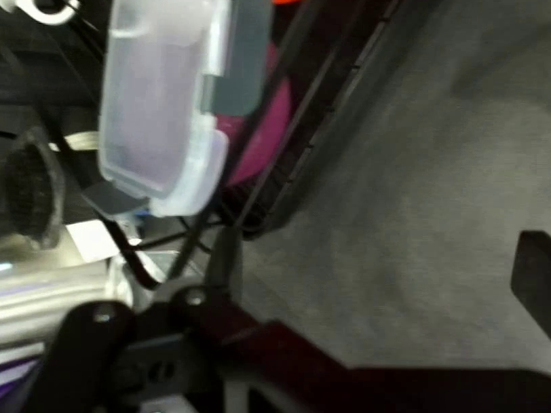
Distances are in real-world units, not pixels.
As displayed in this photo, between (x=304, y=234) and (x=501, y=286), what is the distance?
14.5cm

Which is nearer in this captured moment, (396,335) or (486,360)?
(486,360)

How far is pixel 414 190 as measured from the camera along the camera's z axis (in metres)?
0.301

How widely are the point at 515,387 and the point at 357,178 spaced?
0.809 feet

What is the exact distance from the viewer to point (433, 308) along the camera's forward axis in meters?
0.302

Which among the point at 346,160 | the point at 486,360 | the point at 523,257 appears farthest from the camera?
the point at 346,160

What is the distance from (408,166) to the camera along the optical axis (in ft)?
0.993

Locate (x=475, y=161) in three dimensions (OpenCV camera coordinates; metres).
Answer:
(0.111, -0.025, 0.273)

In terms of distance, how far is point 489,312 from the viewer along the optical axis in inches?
10.92

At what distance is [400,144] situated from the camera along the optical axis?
30.6cm

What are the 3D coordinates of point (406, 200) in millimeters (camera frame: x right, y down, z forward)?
(81, -4, 306)

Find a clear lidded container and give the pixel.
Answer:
(152, 103)

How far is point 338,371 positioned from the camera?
8.5 cm

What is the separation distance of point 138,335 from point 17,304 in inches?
18.07

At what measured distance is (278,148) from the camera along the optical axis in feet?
0.918

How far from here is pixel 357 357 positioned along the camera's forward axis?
0.348 m

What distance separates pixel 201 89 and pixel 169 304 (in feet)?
0.359

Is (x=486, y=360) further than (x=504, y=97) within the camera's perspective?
Yes
